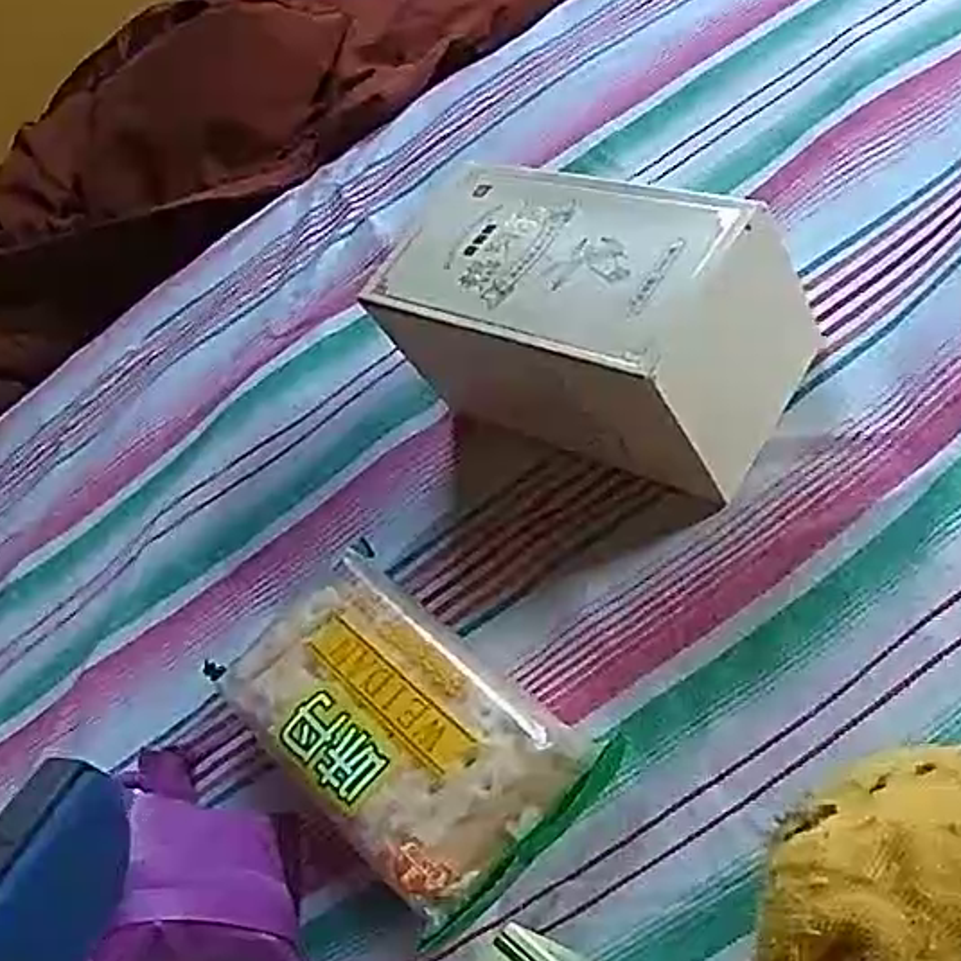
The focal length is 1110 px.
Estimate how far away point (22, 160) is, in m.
0.535
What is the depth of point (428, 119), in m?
0.421
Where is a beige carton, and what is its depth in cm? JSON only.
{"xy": [634, 326], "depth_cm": 23.4}
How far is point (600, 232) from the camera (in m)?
0.256
